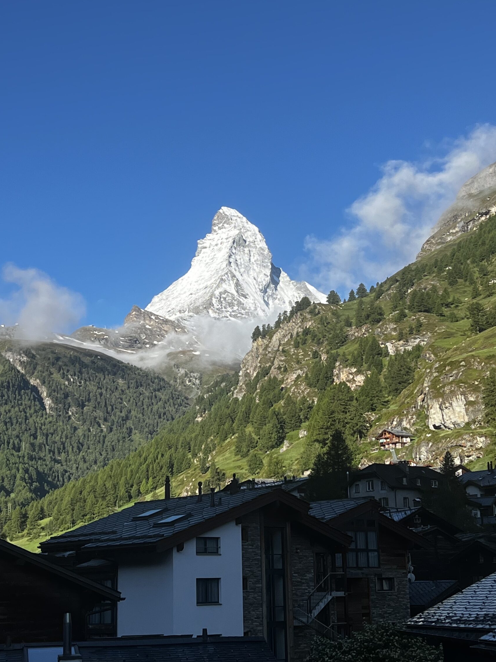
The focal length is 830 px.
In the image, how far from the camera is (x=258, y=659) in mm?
26185

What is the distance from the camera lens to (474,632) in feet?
63.8

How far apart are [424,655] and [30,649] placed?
13.6 meters

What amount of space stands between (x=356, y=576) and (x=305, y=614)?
531 centimetres

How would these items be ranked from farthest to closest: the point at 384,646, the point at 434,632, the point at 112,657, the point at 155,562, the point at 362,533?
the point at 362,533 → the point at 155,562 → the point at 384,646 → the point at 112,657 → the point at 434,632

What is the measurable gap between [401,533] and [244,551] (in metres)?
12.4

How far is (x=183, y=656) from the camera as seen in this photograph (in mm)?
25644

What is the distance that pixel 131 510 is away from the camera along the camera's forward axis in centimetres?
5456

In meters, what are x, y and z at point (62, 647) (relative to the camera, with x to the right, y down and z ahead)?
(-5.58, 9.50, 24.98)

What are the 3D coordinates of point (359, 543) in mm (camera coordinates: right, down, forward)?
(6867, 13086, 51322)

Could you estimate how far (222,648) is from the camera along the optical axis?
86.2 ft

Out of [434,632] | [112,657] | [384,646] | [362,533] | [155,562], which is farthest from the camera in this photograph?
[362,533]

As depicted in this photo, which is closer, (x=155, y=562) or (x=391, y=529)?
(x=155, y=562)

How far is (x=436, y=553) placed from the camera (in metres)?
75.2

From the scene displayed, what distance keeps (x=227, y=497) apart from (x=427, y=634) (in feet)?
95.8

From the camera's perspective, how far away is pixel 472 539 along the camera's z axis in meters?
71.9

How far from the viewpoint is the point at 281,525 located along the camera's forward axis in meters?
46.4

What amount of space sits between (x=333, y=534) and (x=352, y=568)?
4.11m

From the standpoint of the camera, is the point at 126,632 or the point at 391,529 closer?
the point at 126,632

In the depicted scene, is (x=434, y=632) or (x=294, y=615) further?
(x=294, y=615)

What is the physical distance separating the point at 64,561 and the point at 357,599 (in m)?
18.3

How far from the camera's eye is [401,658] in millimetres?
29357

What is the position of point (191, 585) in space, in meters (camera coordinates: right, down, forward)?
(-2.85, 12.80, 41.83)
